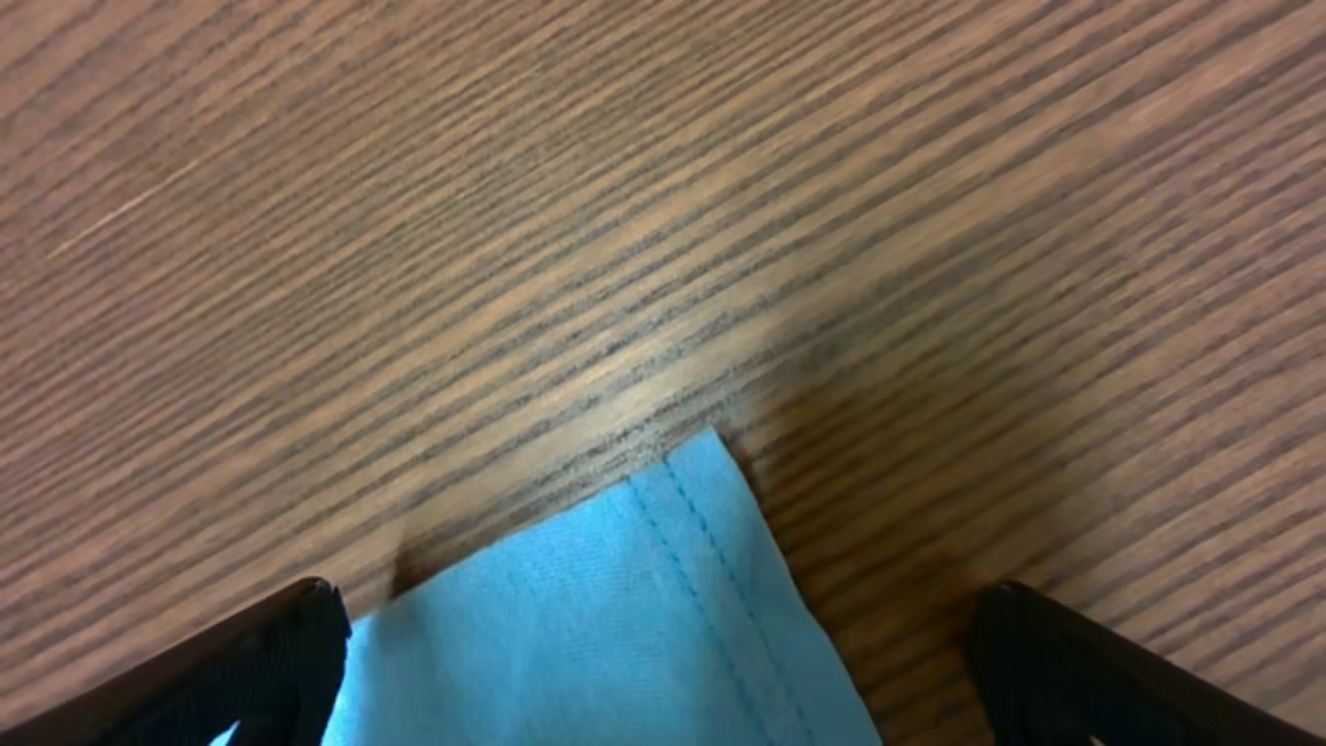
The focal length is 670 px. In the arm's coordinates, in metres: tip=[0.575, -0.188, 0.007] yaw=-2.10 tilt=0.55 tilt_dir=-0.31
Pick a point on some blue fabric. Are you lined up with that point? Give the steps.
Blue fabric: pixel (618, 630)
Going straight down, the gripper lands at: (664, 601)
Gap right in the picture ~ -0.007 m
Gap up in the picture ~ -0.005 m
Picture right, in the arm's axes = (cos(yaw), sin(yaw)) = (cos(-2.10), sin(-2.10)) = (-0.505, -0.863)
Picture up, in the arm's axes = (-sin(yaw), cos(yaw)) = (0.863, -0.505)
Move = gap right * picture right + gap up * picture up = -0.007 * (-0.505, -0.863) + (-0.005) * (0.863, -0.505) = (-0.001, 0.009) m
Goal = tip + move = (0.575, -0.188) + (-0.001, 0.009) = (0.574, -0.179) m
Length of the move = sqrt((-0.001)**2 + 0.009**2) = 0.009 m
Lined up (within 0.02 m)? 0.009 < 0.02, so yes
